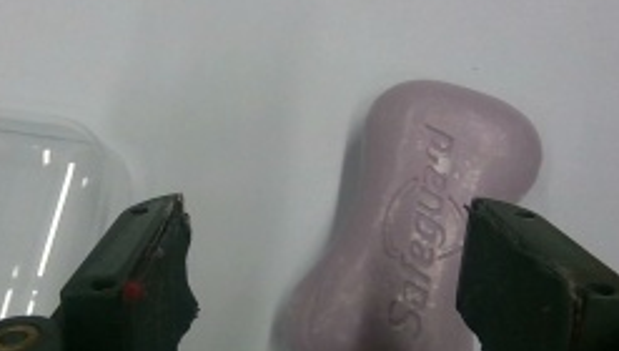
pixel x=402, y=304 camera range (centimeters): 14
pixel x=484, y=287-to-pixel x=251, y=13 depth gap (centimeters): 11
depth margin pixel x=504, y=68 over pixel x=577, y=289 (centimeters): 12
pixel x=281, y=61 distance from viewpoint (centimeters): 20
